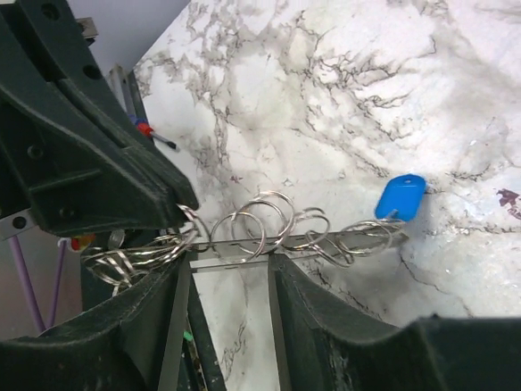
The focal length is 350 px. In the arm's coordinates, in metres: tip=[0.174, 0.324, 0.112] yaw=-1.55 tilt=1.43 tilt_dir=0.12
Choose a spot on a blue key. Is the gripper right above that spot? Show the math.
Blue key: pixel (400, 203)
Going straight down, the gripper lands at: (227, 262)
Error right in the picture ≈ 0.062 m
Error up in the picture ≈ 0.045 m
Picture right, in the arm's axes = (cos(yaw), sin(yaw)) = (cos(-1.55), sin(-1.55)) = (0.021, -1.000)
Picture up, in the arm's axes = (-sin(yaw), cos(yaw)) = (1.000, 0.021)
Move = error right × picture right + error up × picture up = 0.062 × (0.021, -1.000) + 0.045 × (1.000, 0.021) = (0.046, -0.061) m
New position = tip + move = (0.174, 0.324) + (0.046, -0.061) = (0.220, 0.263) m
Length of the move = √(0.046² + (-0.061)²) = 0.076 m
Lined up (within 0.02 m)? 0.076 ≥ 0.02, so no
